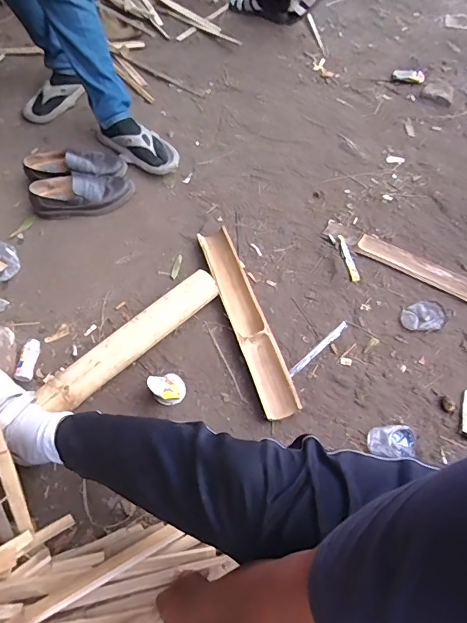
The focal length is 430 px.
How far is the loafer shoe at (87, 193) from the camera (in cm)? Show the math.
Opposite edges: (29, 198), (135, 191)
Actual size across the view ~ 29.1 cm
Size in the image = sqrt((135 - 29)**2 + (198 - 191)**2) = 106 px
Distance from the camera = focal length * actual size / size in the image = 430 * 29.1 / 106 = 118.0 cm
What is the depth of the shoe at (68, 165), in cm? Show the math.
Opposite edges: (22, 166), (124, 161)
Actual size across the view ~ 28.5 cm
Size in the image = sqrt((124 - 22)**2 + (166 - 161)**2) = 102 px
Distance from the camera = focal length * actual size / size in the image = 430 * 28.5 / 102 = 120.1 cm
